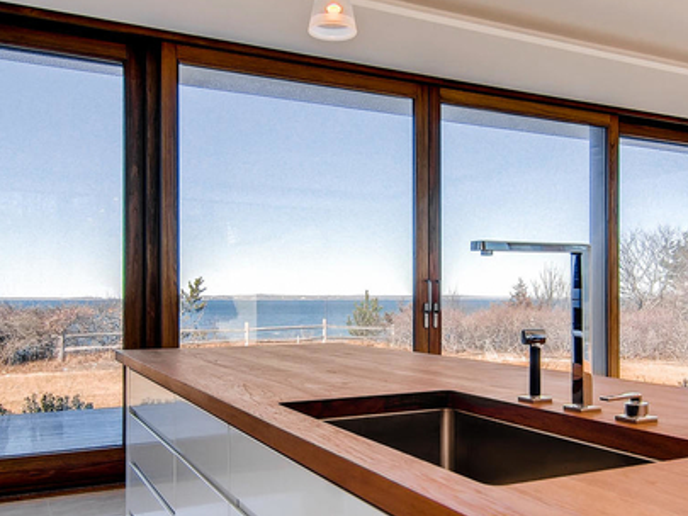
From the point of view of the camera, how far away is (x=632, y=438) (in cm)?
104

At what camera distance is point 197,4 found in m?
3.73

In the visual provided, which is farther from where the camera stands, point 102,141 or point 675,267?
point 675,267

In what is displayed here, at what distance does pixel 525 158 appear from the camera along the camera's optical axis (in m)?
5.32

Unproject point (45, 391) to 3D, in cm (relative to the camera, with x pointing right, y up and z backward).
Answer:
(-163, -74, -390)

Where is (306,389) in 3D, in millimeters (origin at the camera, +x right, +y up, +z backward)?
(-81, -300, -1553)

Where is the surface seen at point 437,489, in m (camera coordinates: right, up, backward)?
(0.10, -0.24, -0.70)

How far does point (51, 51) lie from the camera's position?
13.2 ft

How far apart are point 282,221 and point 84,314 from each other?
1301 millimetres

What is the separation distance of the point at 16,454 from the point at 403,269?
8.47 ft

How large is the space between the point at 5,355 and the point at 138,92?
1665 mm

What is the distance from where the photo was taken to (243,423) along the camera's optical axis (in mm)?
1233

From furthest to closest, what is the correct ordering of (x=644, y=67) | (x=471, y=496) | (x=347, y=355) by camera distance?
(x=644, y=67) → (x=347, y=355) → (x=471, y=496)

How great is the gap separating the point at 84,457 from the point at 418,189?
2692 millimetres

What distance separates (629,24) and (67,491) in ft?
14.2

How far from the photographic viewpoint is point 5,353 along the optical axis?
3.84 metres

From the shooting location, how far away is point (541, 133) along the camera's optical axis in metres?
5.41

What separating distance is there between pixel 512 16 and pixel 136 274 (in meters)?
2.73

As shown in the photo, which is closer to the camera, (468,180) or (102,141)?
(102,141)

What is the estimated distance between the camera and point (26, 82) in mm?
4028

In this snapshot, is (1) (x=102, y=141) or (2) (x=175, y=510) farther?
(1) (x=102, y=141)

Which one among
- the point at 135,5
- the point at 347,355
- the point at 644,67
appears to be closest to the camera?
the point at 347,355

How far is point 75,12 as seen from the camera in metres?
3.89
